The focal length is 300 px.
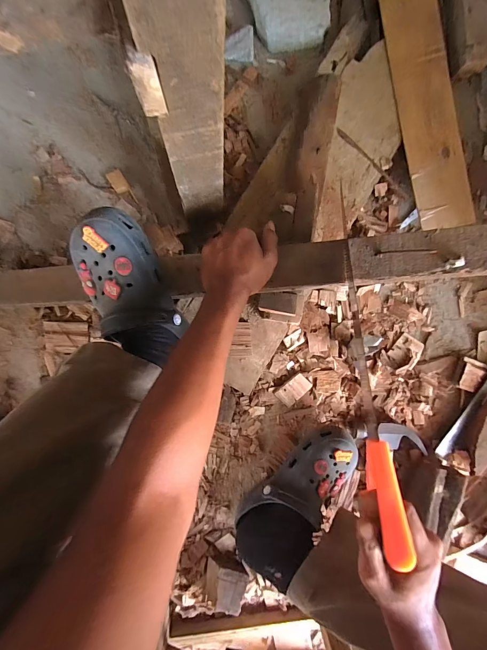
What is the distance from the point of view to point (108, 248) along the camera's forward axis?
1.227 ft

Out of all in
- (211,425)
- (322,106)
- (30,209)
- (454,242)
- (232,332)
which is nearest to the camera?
(211,425)

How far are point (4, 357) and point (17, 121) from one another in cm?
42.1

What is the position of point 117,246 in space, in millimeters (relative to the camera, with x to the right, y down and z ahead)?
(-154, -96, 374)

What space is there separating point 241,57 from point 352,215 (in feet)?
1.085

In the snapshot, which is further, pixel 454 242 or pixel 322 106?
pixel 322 106

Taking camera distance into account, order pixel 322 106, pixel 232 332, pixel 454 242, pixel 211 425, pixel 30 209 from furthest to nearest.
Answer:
1. pixel 30 209
2. pixel 322 106
3. pixel 454 242
4. pixel 232 332
5. pixel 211 425

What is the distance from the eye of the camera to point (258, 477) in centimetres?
56.3

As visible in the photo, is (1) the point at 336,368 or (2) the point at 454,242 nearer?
(2) the point at 454,242

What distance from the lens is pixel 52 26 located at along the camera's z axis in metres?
0.206

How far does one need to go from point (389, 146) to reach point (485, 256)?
11.05 inches

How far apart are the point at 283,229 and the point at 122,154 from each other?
0.337 metres

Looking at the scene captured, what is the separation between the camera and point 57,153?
0.538 meters

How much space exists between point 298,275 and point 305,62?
0.432 m

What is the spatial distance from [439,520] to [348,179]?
1.949 ft

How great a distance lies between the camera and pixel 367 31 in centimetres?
53.9

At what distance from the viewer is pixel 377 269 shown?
39.2 cm

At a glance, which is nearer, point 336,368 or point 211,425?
point 211,425

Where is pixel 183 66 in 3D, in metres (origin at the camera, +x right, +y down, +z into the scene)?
(-0.042, -0.183, 0.216)

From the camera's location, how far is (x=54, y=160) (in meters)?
0.540

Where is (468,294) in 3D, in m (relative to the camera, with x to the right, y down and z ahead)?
(0.420, -0.056, 0.569)

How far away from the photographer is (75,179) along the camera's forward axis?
543 mm

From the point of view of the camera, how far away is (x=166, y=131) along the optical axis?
0.275 metres
